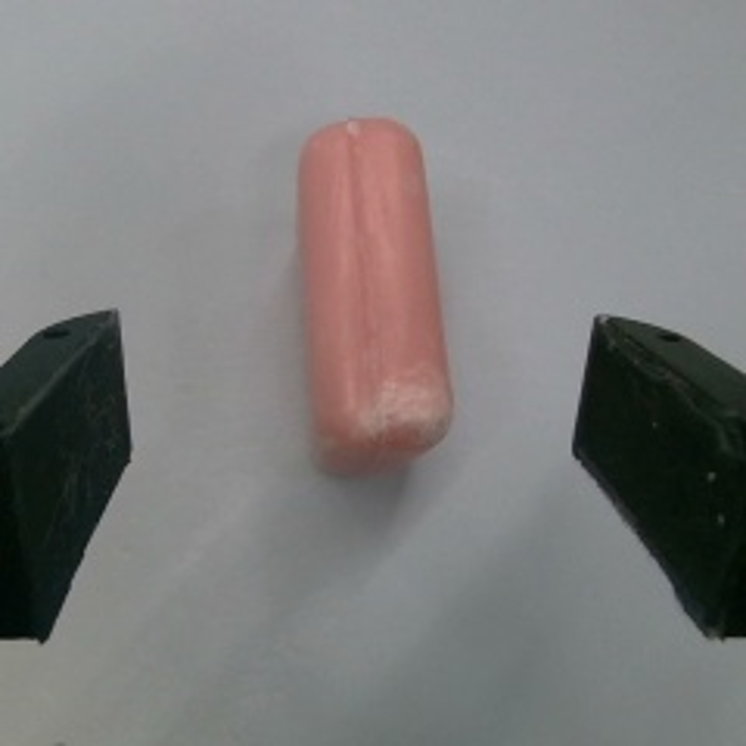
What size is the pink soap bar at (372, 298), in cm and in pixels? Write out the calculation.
Physical span: about 7.8 cm
Opposite edges: (357, 122), (388, 466)
Apparent span = sqrt((388 - 357)^2 + (466 - 122)^2) = 345 px
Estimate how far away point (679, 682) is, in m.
0.172
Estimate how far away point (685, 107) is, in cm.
21.9
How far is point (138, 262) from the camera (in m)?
0.202
